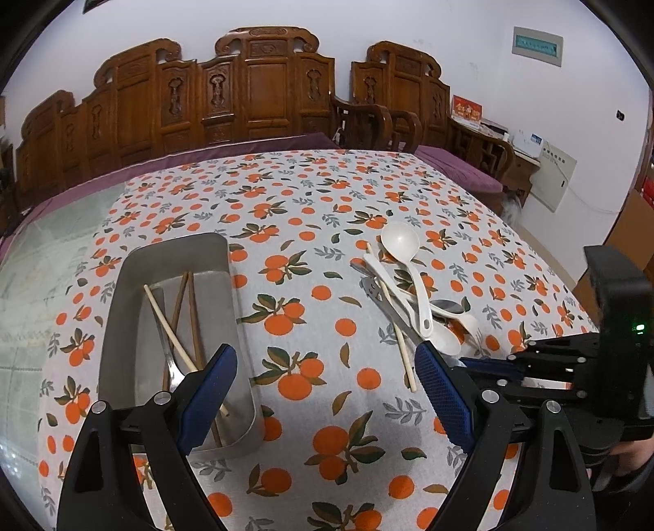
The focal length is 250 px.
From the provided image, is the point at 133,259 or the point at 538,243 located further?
the point at 538,243

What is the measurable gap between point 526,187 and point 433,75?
983 millimetres

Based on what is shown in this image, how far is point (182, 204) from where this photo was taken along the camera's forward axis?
388 mm

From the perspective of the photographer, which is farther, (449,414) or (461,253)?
(461,253)

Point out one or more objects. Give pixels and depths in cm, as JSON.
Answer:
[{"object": "metal tray", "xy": [123, 294], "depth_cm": 18.9}]

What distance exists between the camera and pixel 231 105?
0.943 meters

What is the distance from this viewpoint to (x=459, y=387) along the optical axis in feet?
0.251

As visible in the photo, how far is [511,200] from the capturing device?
4.444 feet

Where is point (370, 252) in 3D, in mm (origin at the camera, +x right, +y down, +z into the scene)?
(56, -33, 322)

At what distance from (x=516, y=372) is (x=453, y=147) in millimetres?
1640

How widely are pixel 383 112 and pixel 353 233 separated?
2.017 feet

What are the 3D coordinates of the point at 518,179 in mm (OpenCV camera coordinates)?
(1267, -649, 1211)

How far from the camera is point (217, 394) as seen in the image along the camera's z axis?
3.51 inches

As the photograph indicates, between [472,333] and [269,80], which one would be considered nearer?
[472,333]

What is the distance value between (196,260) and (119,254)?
169mm

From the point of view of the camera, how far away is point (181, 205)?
38.3 centimetres

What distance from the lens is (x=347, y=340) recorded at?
0.761 ft

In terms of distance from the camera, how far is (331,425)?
173mm
